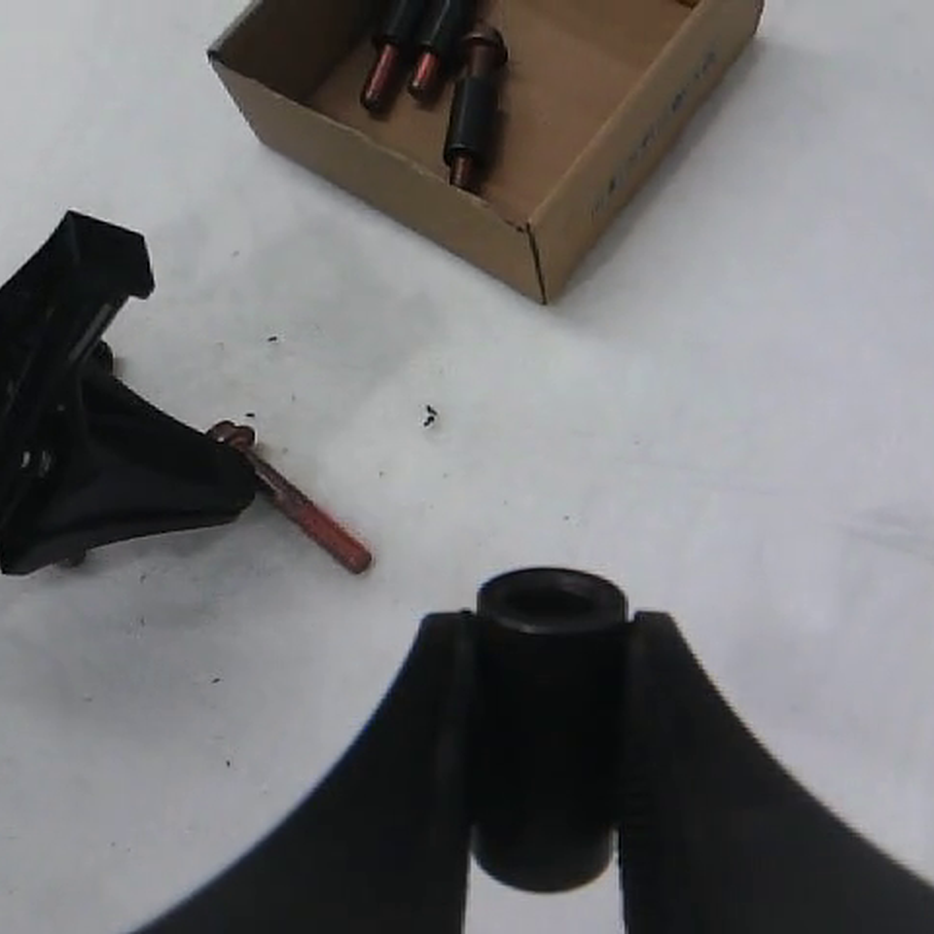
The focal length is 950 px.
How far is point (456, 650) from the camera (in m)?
0.099
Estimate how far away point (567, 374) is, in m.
0.353
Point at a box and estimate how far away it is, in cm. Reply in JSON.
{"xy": [633, 158], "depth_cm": 35.6}
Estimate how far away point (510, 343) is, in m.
0.360
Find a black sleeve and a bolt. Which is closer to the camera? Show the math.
Black sleeve: pixel (545, 761), depth ≈ 10.3 cm
Bolt: pixel (312, 528), depth ≈ 33.4 cm
Comparison: 10.3 < 33.4
Answer: black sleeve
